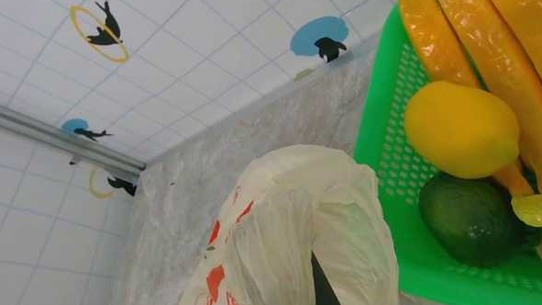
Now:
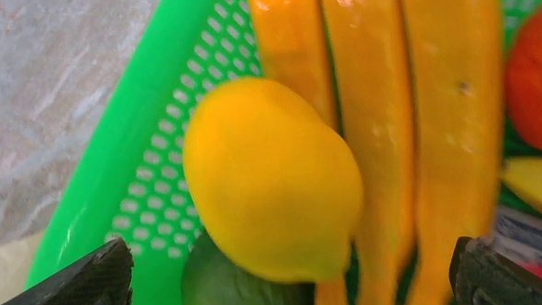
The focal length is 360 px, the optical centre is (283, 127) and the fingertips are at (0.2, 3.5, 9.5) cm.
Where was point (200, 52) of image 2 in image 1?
[399, 83]
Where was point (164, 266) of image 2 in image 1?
[406, 209]
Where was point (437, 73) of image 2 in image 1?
out of view
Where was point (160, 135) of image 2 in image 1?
[390, 127]
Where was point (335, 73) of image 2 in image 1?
[479, 73]
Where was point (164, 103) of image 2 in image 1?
[388, 109]
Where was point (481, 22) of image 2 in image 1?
out of view
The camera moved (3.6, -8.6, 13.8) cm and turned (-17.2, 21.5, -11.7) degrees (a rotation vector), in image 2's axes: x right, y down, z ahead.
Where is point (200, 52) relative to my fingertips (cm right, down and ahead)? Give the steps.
In image 1: (399, 83)
Lens distortion: small
With the camera's turn undone = (399, 83) rotated by (17.2, -21.5, 11.7) degrees = (281, -17)
Disparity in x = 281 − 200 = 81 px
Pixels from centre = 281 − 283 = -2 px
Depth = (focal length × move right − pixels from centre × move ahead) / disparity = (360 × 3.6 − (-2) × 13.8) / 81 = (1296 − (-27.6)) / 81 = 1323.6 / 81 = 16.3 cm
Right of the camera = (x − centre x) × depth / focal length = (200 − 283) × 16.3 / 360 = -3.8 cm
Down from the camera = (y − centre y) × depth / focal length = (52 − 127) × 16.3 / 360 = -3.4 cm
From the fingertips = (right, down, depth) − fingertips = (-3.8, -3.4, 16.3) − (0.2, 3.5, 9.5) = (-4.0, -6.9, 6.8) cm
If I closed now, would that point be between the fingertips? no
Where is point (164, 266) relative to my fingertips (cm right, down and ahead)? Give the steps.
In image 1: (406, 209)
Lens distortion: small
With the camera's turn undone = (406, 209) rotated by (17.2, -21.5, 11.7) degrees = (258, 106)
Disparity in y = 106 − 266 = -160 px
Pixels from centre = 106 − 127 = -21 px
Depth = (focal length × move down − pixels from centre × move ahead) / disparity = (360 × (-8.6) − (-21) × 13.8) / (-160) = (-3096 − (-289.8)) / (-160) = -2806.2 / (-160) = 17.5 cm
Right of the camera = (x − centre x) × depth / focal length = (164 − 283) × 17.5 / 360 = -5.8 cm
Down from the camera = (y − centre y) × depth / focal length = (266 − 127) × 17.5 / 360 = 6.8 cm
From the fingertips = (right, down, depth) − fingertips = (-5.8, 6.8, 17.5) − (0.2, 3.5, 9.5) = (-6.0, 3.3, 8.0) cm
If I closed now, would that point be between the fingertips? no
